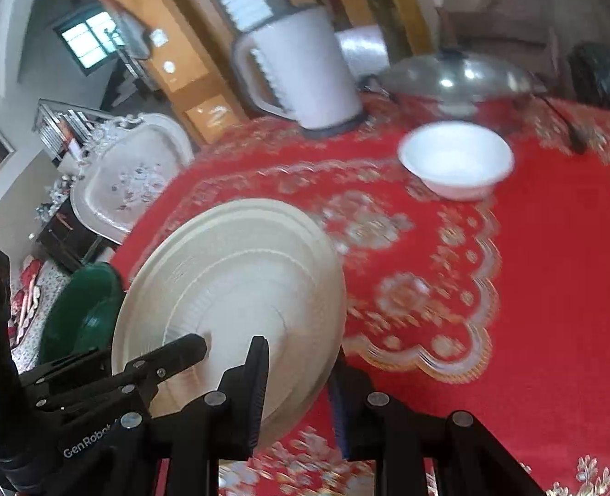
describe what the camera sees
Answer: A black gripper is at a cream round dish over a table with a red floral cloth, with a white bowl, a white kettle and a lidded pan further back.
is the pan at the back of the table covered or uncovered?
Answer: It's covered with a lid.
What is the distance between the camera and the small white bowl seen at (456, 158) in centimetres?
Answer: 29.7 cm.
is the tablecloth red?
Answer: Yes, it's red with a floral pattern.
